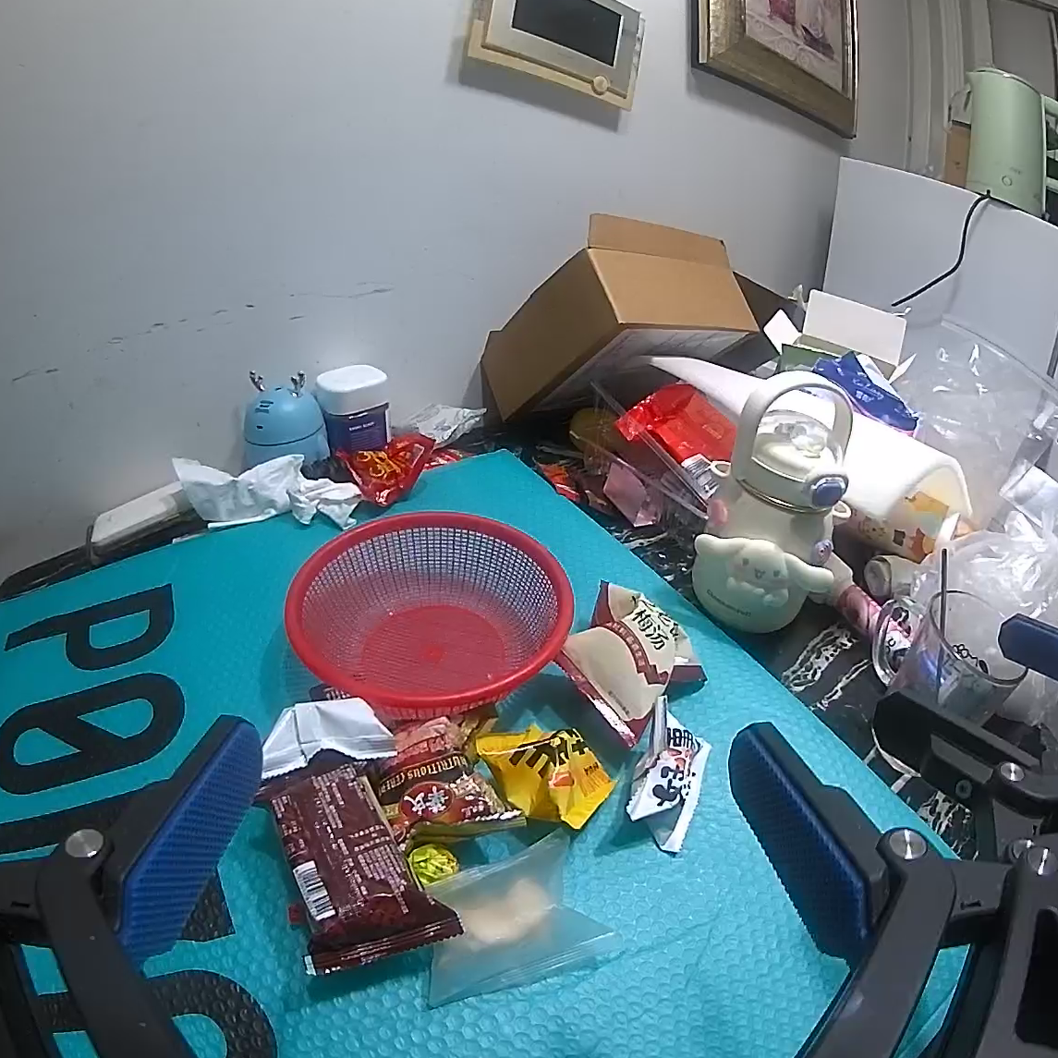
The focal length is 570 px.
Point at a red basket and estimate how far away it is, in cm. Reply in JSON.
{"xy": [423, 616], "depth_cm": 41.6}
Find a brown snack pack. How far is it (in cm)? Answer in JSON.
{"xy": [633, 650], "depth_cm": 32.1}
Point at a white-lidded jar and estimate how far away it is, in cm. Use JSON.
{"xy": [356, 391], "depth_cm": 53.6}
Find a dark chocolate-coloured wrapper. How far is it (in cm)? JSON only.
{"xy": [366, 904], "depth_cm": 19.7}
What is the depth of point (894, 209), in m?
0.624
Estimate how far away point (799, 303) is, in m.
0.598
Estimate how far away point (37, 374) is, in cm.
39.3
